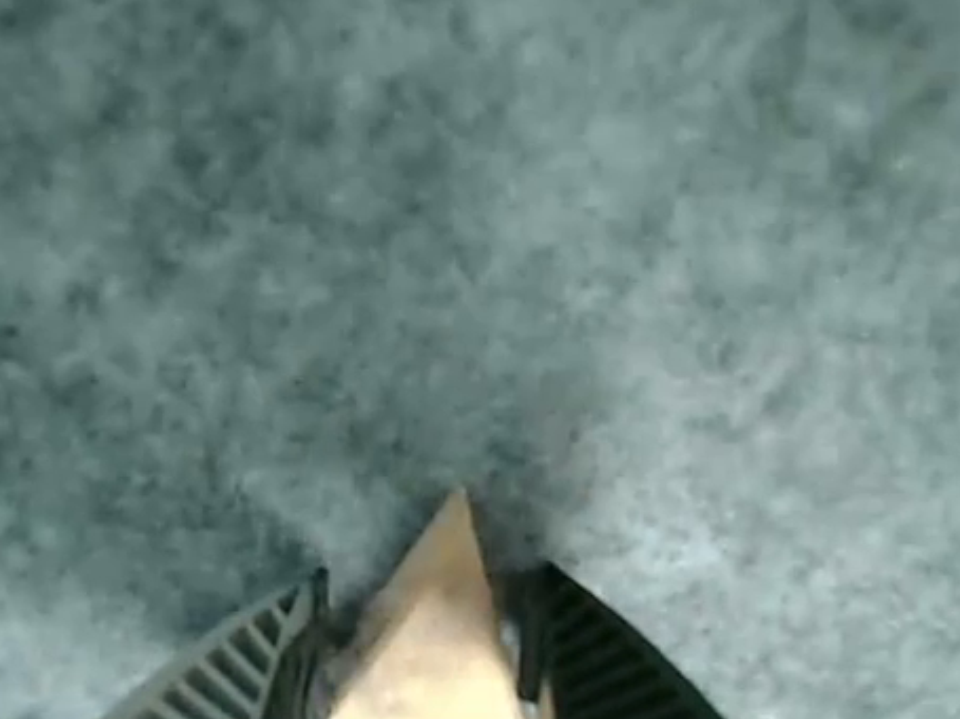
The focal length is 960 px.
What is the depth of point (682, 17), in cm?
9.5
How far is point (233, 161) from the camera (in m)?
0.092
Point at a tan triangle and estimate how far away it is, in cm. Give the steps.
Position in the image: (433, 667)
Edge pixels: (333, 683), (506, 644)
Apparent span = sqrt((506 - 333)^2 + (683 - 644)^2) = 177 px
Actual span ≈ 2.3 cm
Depth = focal length * actual span / apparent span = 960 * 2.3 / 177 = 12.5 cm
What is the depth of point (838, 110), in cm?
10.3
